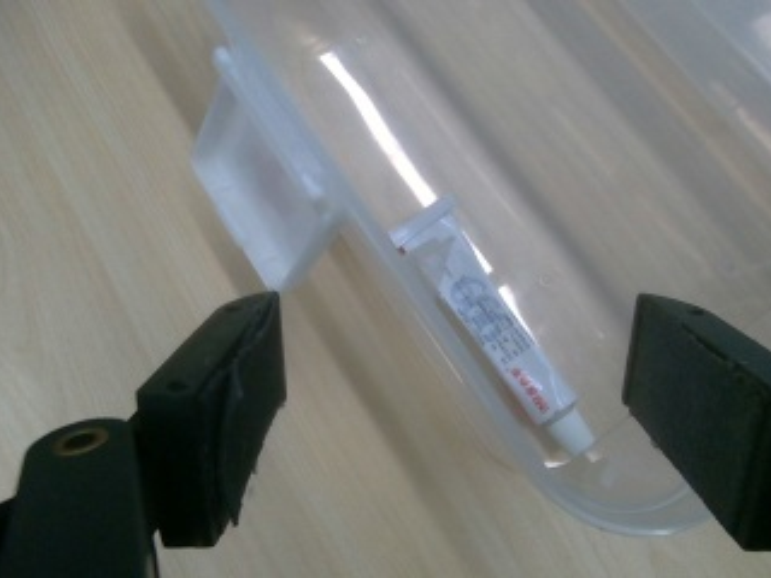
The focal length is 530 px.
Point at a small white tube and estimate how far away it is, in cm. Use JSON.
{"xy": [430, 239], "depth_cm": 24.7}
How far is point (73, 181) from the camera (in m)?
0.260
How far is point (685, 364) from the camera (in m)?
0.085
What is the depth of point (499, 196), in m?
0.260
